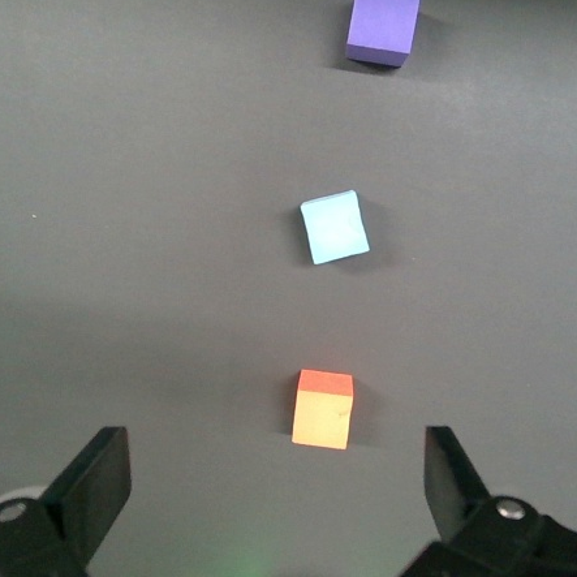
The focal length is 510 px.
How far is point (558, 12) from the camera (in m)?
0.52
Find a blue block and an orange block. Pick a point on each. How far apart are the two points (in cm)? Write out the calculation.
Blue block: at (335, 228), depth: about 51.8 cm
Orange block: at (323, 412), depth: about 54.2 cm
Offset across the image: about 19.6 cm
Depth offset = 54.2 - 51.8 = 2.4 cm
Total distance = sqrt(offset across the image^2 + depth offset^2) = sqrt(19.6^2 + 2.4^2) = 19.7 cm
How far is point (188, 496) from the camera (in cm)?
63.8
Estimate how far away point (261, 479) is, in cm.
62.7
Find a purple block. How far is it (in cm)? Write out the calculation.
Pixel: (382, 21)
Edge pixels: (350, 17), (414, 29)
Apparent size = sqrt((414 - 350)^2 + (29 - 17)^2) = 65 px
True size: about 6.2 cm
Depth = focal length * true size / apparent size = 510 * 6.2 / 65 = 48.6 cm
